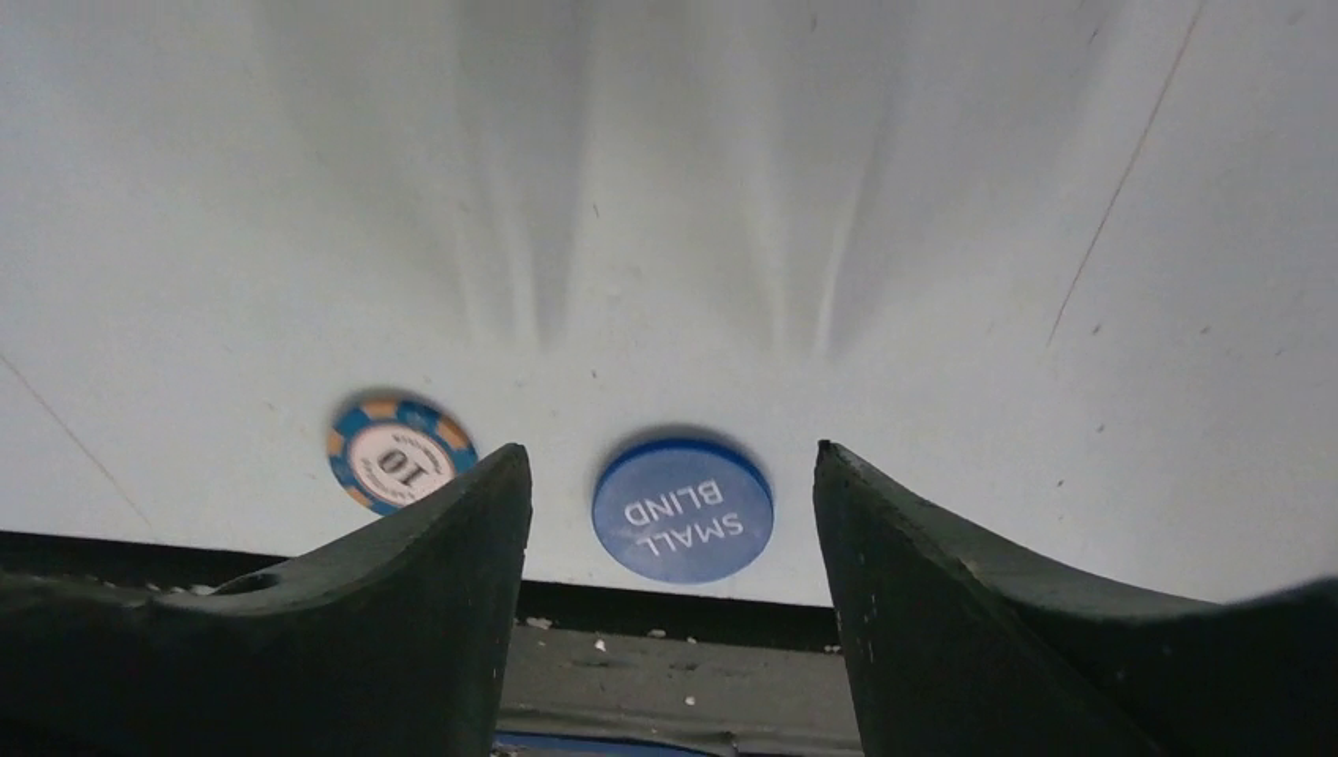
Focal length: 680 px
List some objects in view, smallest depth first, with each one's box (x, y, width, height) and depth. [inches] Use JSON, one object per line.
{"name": "poker chip", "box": [327, 397, 151, 119], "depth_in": 7.0}
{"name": "blue small blind button", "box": [593, 438, 182, 146], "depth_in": 7.2}

